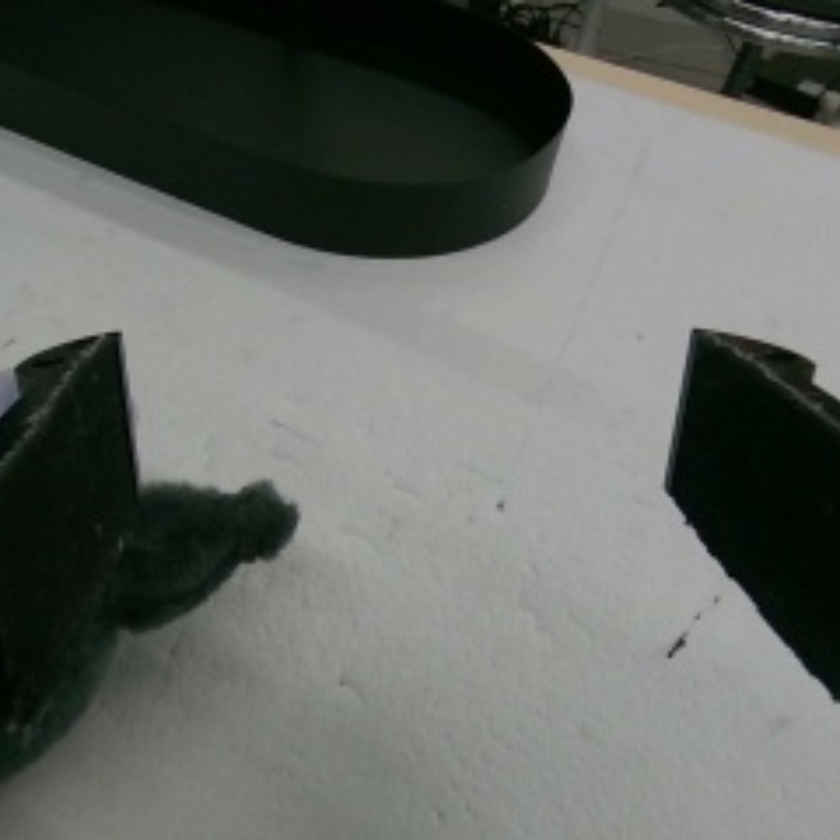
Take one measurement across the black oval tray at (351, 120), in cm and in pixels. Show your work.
Physical size: about 21.6 cm
Edges: (8, 127), (561, 127)
Size in the image = 561 - 8 = 553 px
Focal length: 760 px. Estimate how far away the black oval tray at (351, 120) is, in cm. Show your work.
Distance from the camera = focal length * physical size / size in the image = 760 * 21.6 / 553 = 29.7 cm
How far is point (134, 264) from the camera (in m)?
0.251
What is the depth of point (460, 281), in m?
0.259
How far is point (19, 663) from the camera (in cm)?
7.5
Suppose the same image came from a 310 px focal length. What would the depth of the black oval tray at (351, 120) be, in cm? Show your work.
Distance from the camera = focal length * physical size / size in the image = 310 * 21.6 / 553 = 12.1 cm
